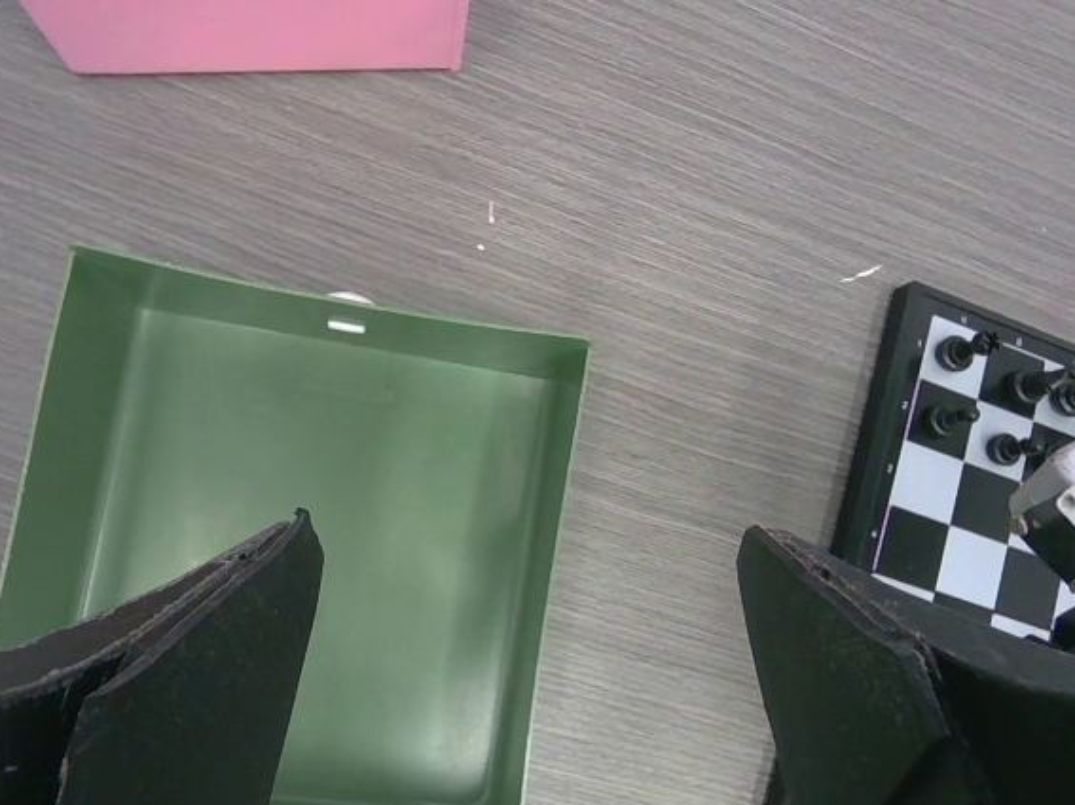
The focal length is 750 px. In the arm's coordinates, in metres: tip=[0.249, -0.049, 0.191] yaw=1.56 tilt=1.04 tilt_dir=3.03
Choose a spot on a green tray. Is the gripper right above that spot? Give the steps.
Green tray: at (209, 406)
Going straight down, the gripper lands at: (462, 563)
Gap right in the picture ≈ -0.107 m
Gap up in the picture ≈ 0.064 m
Picture right, in the arm's axes = (cos(yaw), sin(yaw)) = (cos(1.56), sin(1.56)) = (0.011, 1.000)
Picture up, in the arm's axes = (-sin(yaw), cos(yaw)) = (-1.000, 0.011)
Move = gap right × picture right + gap up × picture up = -0.107 × (0.011, 1.000) + 0.064 × (-1.000, 0.011) = (-0.065, -0.106) m
New position = tip + move = (0.249, -0.049) + (-0.065, -0.106) = (0.184, -0.155) m
Distance to move = √((-0.065)² + (-0.106)²) = 0.124 m
Lined up (within 0.02 m)? 0.124 ≥ 0.02, so no
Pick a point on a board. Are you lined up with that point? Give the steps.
Board: at (924, 521)
Going straight down, the gripper lands at: (462, 563)
Gap right in the picture ≈ 0.211 m
Gap up in the picture ≈ 0.020 m
Picture right, in the arm's axes = (cos(yaw), sin(yaw)) = (cos(1.56), sin(1.56)) = (0.011, 1.000)
Picture up, in the arm's axes = (-sin(yaw), cos(yaw)) = (-1.000, 0.011)
Move = gap right × picture right + gap up × picture up = 0.211 × (0.011, 1.000) + 0.020 × (-1.000, 0.011) = (-0.018, 0.211) m
New position = tip + move = (0.249, -0.049) + (-0.018, 0.211) = (0.231, 0.162) m
Distance to move = √((-0.018)² + 0.211²) = 0.212 m
Lined up (within 0.02 m)? 0.212 ≥ 0.02, so no
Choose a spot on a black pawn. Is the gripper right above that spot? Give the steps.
Black pawn: at (954, 351)
Going straight down, the gripper lands at: (462, 563)
Gap right in the picture ≈ 0.228 m
Gap up in the picture ≈ 0.100 m
Picture right, in the arm's axes = (cos(yaw), sin(yaw)) = (cos(1.56), sin(1.56)) = (0.011, 1.000)
Picture up, in the arm's axes = (-sin(yaw), cos(yaw)) = (-1.000, 0.011)
Move = gap right × picture right + gap up × picture up = 0.228 × (0.011, 1.000) + 0.100 × (-1.000, 0.011) = (-0.097, 0.229) m
New position = tip + move = (0.249, -0.049) + (-0.097, 0.229) = (0.152, 0.180) m
Distance to move = √((-0.097)² + 0.229²) = 0.249 m
Lined up (within 0.02 m)? 0.249 ≥ 0.02, so no
